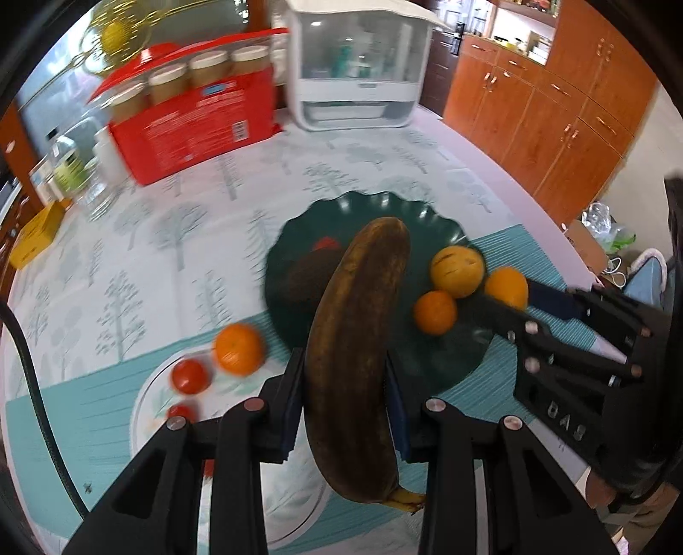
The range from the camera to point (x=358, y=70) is 341 mm.
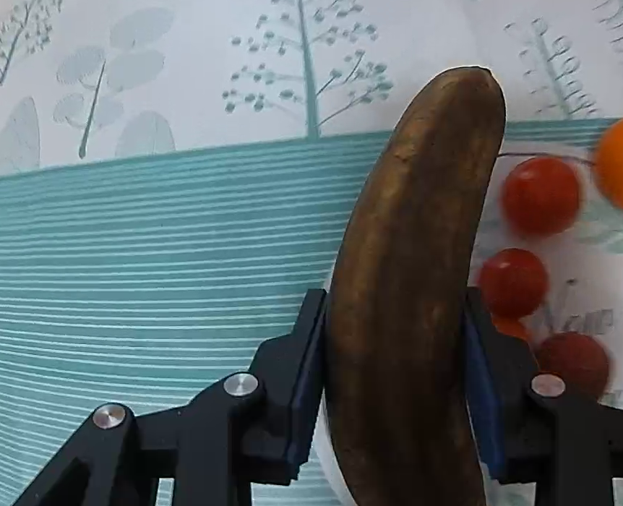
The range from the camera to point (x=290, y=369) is 88 mm.
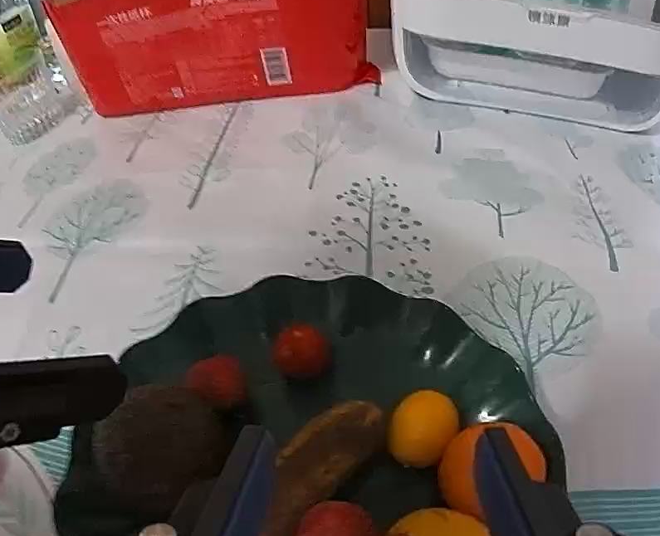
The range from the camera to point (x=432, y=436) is 206 mm.
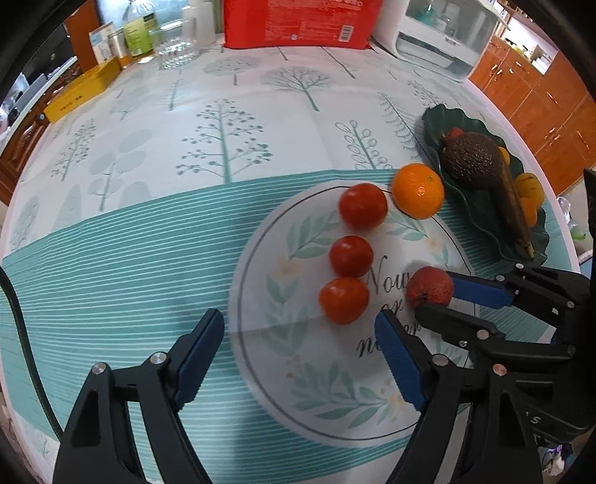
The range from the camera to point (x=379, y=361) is 132 mm.
